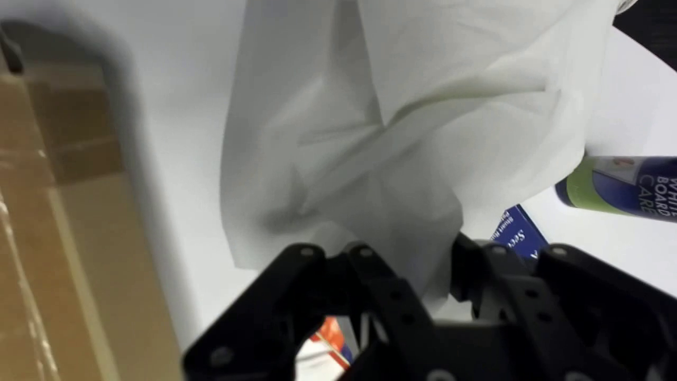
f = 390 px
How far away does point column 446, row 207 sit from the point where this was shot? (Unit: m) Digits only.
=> 0.152
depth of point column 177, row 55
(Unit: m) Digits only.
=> 0.266
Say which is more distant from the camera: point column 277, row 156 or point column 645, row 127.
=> point column 645, row 127
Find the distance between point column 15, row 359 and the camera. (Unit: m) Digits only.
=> 0.220
